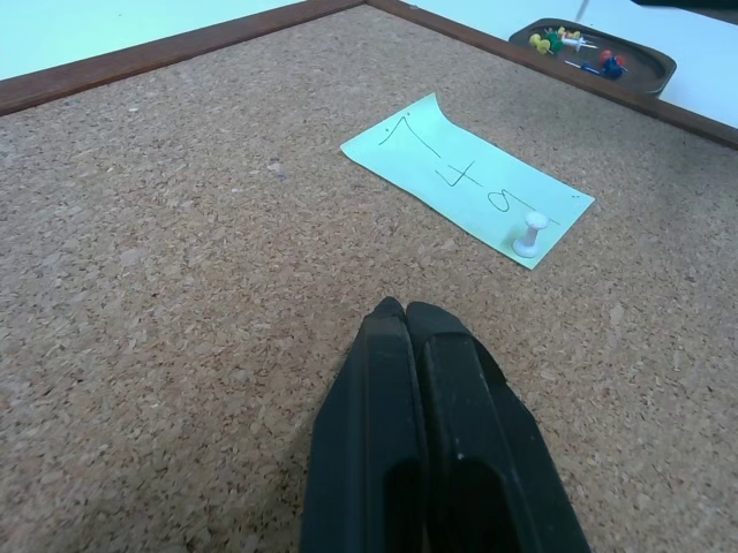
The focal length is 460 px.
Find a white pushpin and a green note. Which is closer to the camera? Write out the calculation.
White pushpin: at (536, 221), depth ~ 12.4 cm
Green note: at (480, 187), depth ~ 15.2 cm
Depths: 12.4 < 15.2
Answer: white pushpin
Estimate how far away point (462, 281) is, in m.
0.121
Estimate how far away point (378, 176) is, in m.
0.148
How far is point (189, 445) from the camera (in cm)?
8.4
